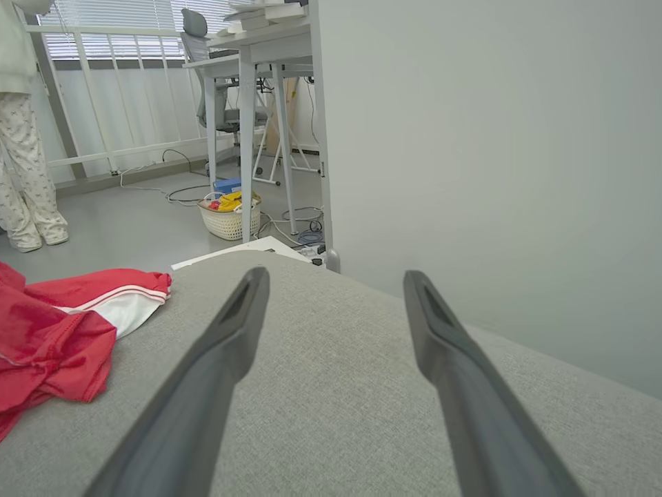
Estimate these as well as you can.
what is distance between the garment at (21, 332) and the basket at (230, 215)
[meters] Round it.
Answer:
1.18
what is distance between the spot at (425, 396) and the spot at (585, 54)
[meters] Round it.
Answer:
0.40
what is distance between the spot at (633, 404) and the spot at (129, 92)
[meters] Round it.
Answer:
3.32
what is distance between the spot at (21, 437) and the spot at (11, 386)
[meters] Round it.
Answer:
0.05
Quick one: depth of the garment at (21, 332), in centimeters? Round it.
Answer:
30
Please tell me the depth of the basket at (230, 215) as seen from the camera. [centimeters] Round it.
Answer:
145
